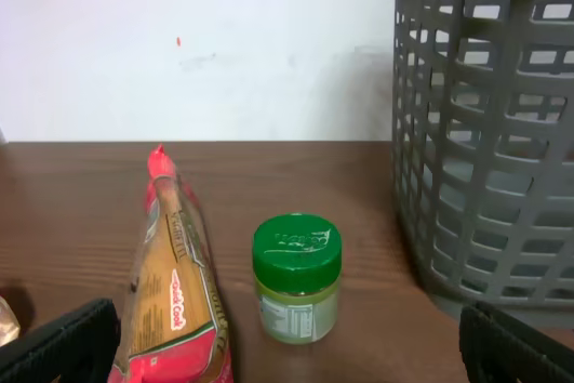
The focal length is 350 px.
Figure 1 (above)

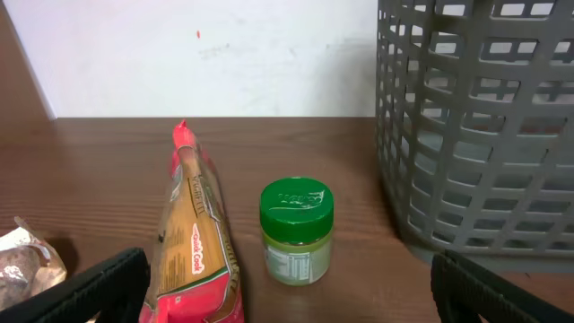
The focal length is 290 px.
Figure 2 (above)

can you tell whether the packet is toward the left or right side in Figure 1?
left
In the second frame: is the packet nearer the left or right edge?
left
